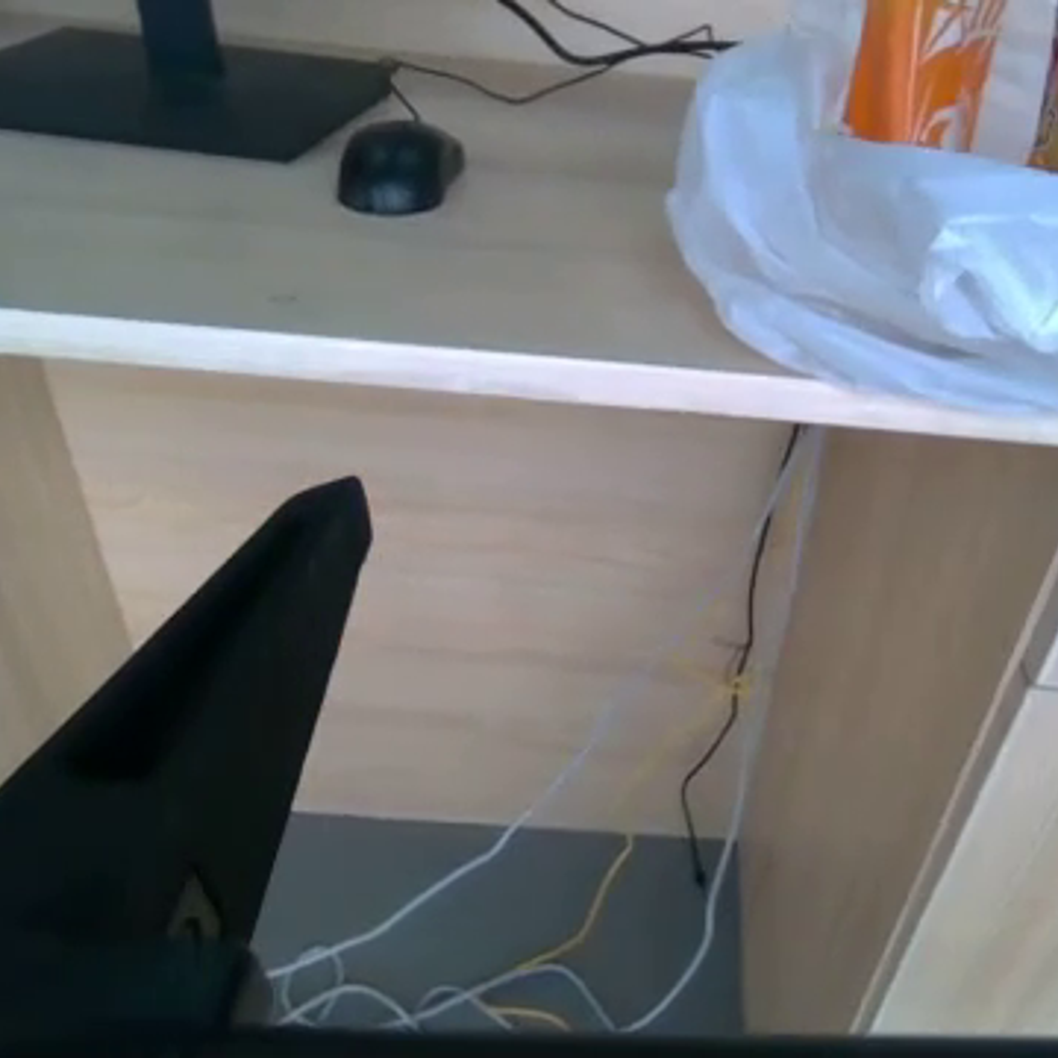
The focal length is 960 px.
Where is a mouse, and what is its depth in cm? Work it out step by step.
Position in the image: (401, 160)
Edges: (342, 167), (462, 167)
Size in pixels = 462 - 342 = 120 px
Physical size ≈ 5.9 cm
Distance from the camera = focal length * physical size / size in pixels = 960 * 5.9 / 120 = 47.2 cm
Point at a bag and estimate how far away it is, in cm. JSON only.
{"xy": [971, 280], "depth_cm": 26.0}
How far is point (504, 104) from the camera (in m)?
0.598
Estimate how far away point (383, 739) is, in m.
1.127
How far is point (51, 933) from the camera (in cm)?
6.6
